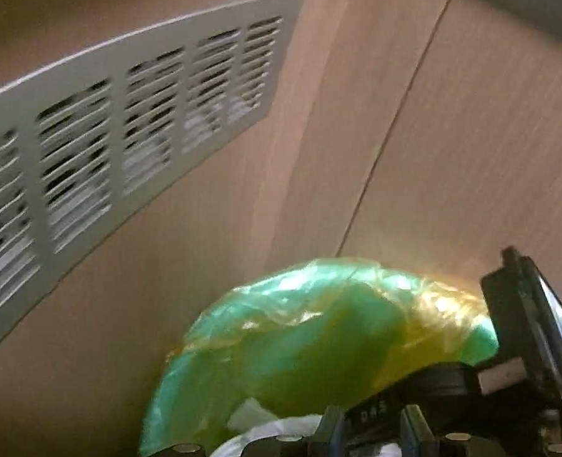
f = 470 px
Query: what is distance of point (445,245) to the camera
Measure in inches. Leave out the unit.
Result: 13.9
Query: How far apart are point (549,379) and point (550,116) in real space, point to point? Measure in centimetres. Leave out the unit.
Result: 18.0
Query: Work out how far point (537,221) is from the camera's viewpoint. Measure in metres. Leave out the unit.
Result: 0.308
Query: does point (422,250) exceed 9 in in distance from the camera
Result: Yes.
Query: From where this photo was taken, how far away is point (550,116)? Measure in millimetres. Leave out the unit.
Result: 266
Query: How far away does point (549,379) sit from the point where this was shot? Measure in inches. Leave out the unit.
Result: 6.8
